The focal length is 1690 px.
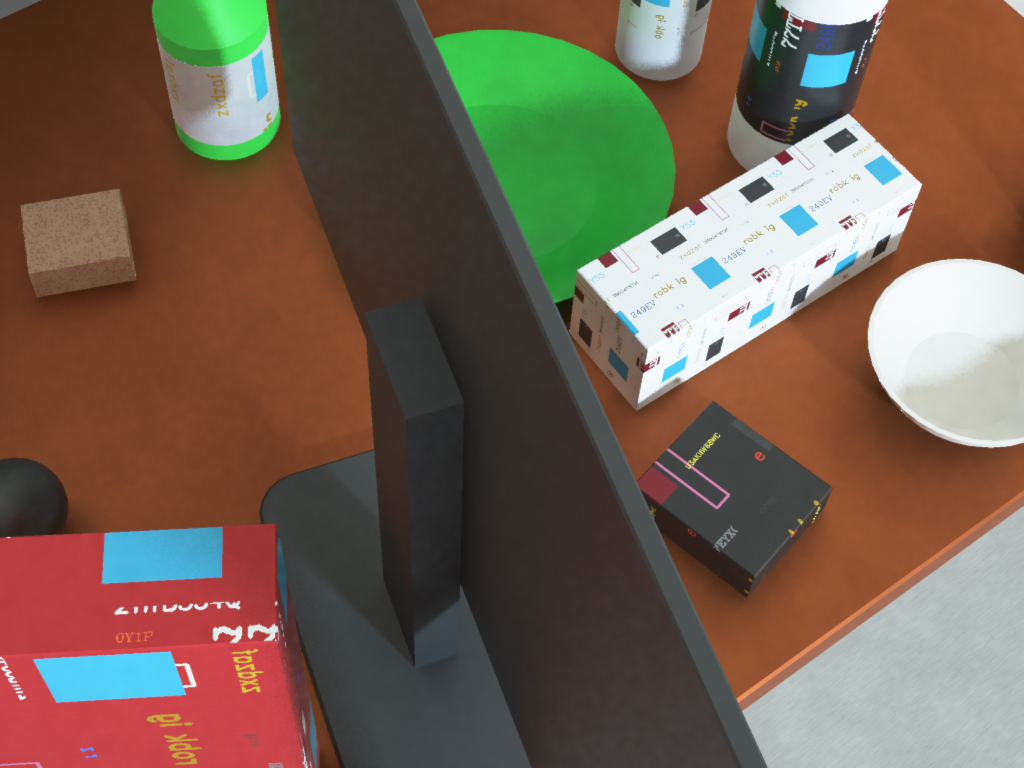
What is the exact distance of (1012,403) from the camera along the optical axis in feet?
3.35

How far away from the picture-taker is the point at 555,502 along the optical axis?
58.6 centimetres

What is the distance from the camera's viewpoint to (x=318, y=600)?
3.062ft

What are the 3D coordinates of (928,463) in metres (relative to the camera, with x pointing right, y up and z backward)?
(0.247, -0.047, -1.003)

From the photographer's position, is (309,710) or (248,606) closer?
(248,606)

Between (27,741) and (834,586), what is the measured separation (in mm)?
461

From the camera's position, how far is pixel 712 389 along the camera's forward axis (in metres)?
1.02

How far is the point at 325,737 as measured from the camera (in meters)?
0.90

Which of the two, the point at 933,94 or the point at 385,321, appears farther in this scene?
the point at 933,94

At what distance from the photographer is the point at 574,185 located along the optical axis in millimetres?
1096

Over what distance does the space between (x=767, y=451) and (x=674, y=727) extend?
46.9 cm

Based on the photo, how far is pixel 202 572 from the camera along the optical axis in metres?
0.66

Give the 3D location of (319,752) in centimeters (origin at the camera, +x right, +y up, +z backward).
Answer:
(-10.2, -19.6, -89.9)

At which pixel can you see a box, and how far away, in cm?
(731, 498), 95.4 cm

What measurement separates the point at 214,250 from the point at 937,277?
0.45m

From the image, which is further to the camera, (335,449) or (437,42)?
(437,42)

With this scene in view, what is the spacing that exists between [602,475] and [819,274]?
0.55 meters

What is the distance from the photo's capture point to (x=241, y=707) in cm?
69.9
